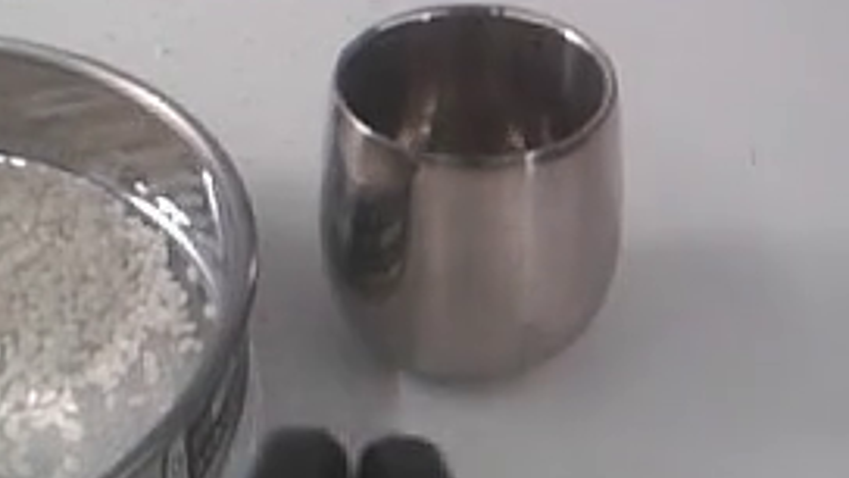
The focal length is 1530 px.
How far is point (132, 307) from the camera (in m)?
0.405
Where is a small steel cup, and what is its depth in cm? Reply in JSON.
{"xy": [469, 179], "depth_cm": 34.1}
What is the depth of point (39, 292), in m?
0.412
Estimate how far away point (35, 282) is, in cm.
41.4
